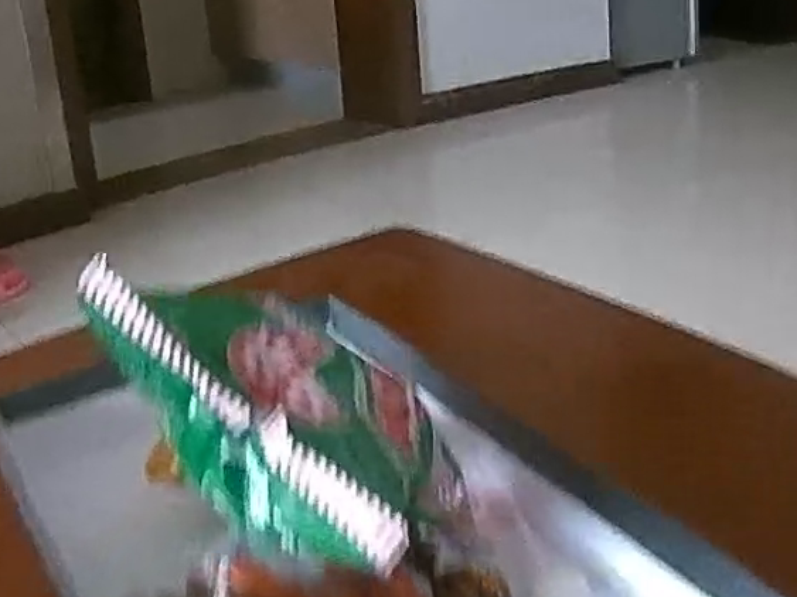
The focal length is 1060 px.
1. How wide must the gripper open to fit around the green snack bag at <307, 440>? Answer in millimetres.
64
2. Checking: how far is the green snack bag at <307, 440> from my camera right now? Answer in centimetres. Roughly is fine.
28
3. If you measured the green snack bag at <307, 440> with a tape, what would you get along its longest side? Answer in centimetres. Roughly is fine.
10
